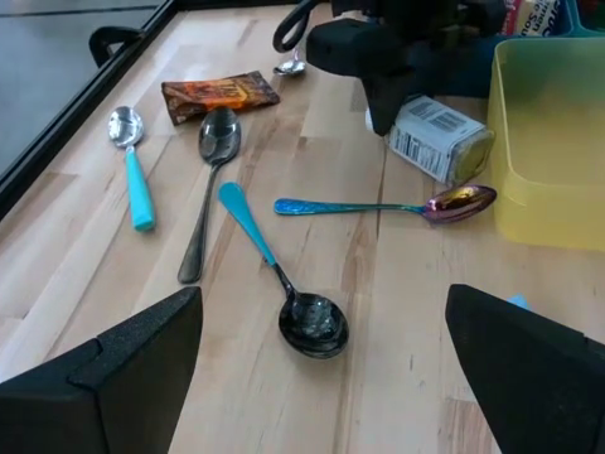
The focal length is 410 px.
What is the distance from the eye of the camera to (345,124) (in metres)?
0.422

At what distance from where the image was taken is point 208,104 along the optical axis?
1.427ft

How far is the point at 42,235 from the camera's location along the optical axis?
36.7 cm

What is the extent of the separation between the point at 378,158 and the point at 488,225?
115mm

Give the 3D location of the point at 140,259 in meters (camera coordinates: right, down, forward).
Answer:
(-0.135, 0.027, 0.335)

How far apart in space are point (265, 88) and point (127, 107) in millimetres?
157

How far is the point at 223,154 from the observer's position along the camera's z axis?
40.0cm

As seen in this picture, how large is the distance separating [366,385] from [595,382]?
0.203 metres

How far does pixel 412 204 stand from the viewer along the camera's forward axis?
1.122ft

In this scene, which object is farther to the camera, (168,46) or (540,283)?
(168,46)

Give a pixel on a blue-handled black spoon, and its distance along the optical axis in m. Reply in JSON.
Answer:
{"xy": [285, 284], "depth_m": 0.296}

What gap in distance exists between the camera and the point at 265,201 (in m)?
0.364

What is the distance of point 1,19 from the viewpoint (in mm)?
3344

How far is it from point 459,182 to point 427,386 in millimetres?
176

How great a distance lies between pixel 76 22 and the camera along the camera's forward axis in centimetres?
311.4

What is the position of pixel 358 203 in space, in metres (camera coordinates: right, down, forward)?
(0.047, -0.020, 0.349)

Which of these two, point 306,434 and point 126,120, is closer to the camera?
point 306,434

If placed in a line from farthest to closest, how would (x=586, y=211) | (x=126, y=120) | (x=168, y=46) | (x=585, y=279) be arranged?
(x=168, y=46) → (x=126, y=120) → (x=585, y=279) → (x=586, y=211)
